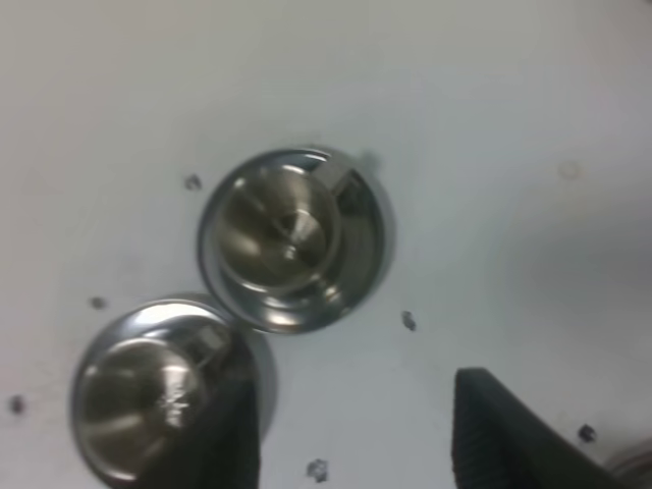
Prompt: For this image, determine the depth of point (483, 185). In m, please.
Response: It's roughly 0.304m from the lens.

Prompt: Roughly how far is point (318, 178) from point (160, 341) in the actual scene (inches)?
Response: It comes to 3.9in.

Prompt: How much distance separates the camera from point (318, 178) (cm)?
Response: Point (318, 178) sits about 27.8cm away.

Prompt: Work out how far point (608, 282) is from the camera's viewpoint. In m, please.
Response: Around 0.287m.

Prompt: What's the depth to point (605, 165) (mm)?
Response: Close to 298mm.

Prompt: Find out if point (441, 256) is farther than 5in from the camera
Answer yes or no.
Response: yes

